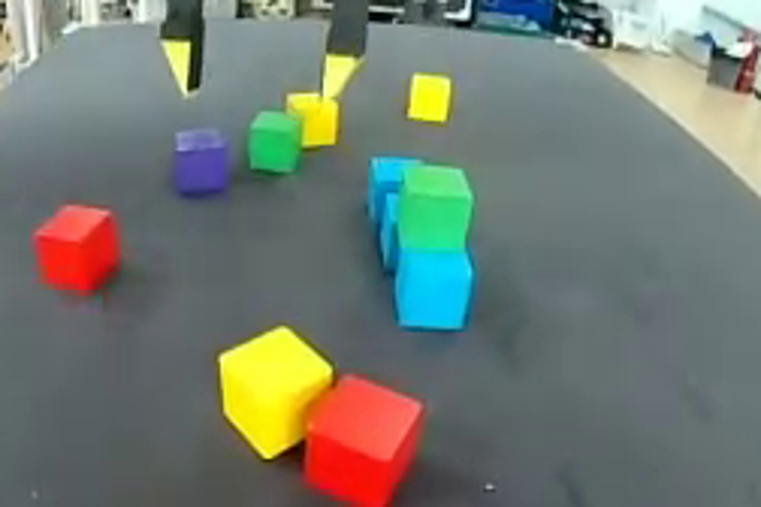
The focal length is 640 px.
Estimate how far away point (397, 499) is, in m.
0.218
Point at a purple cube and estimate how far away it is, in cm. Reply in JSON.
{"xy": [203, 164], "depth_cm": 36.1}
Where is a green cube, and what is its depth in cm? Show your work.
Location: (436, 200)
Edge pixels: (436, 167), (436, 248)
Span in pixels = 248 − 167 = 81 px
True span ≈ 3.8 cm
Depth = focal length × true span / span in pixels = 640 × 3.8 / 81 = 30.0 cm
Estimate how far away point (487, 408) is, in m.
0.259
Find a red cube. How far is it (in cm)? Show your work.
Location: (363, 430)
Edge pixels: (336, 497), (382, 388)
Span in pixels = √((382 − 336)² + (497 − 388)²) = 118 px
True span ≈ 4.1 cm
Depth = focal length × true span / span in pixels = 640 × 4.1 / 118 = 22.2 cm
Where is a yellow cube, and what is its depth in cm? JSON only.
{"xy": [276, 375], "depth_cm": 21.6}
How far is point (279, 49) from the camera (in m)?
0.627
